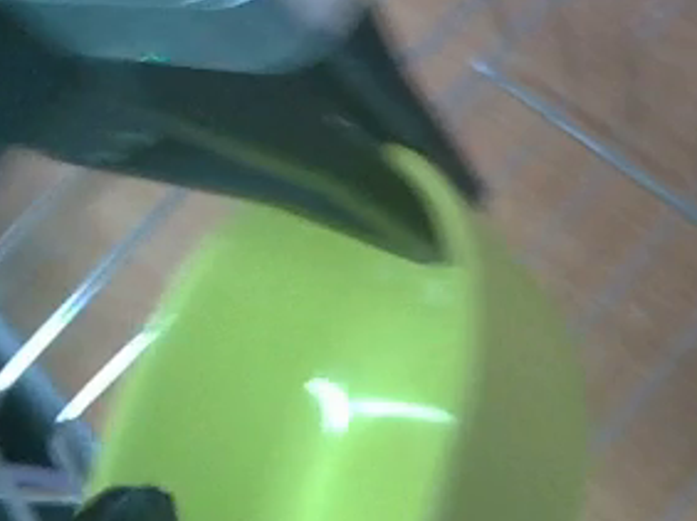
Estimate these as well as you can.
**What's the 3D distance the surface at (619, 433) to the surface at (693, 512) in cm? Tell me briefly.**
Straight line: 3.4 centimeters.

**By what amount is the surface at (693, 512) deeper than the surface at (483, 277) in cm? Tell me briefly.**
14.5 centimeters.

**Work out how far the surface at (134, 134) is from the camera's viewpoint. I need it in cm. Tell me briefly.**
Depth: 15.5 centimeters.

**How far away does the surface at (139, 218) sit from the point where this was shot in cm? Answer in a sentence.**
The surface at (139, 218) sits about 44.0 centimeters away.

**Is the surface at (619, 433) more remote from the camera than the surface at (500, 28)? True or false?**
False.

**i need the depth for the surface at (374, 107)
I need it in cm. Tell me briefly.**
About 16.6 centimeters from the camera.

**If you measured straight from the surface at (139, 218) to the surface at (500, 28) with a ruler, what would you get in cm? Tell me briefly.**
Close to 17.6 centimeters.

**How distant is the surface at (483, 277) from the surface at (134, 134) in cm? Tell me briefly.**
Straight line: 5.8 centimeters.

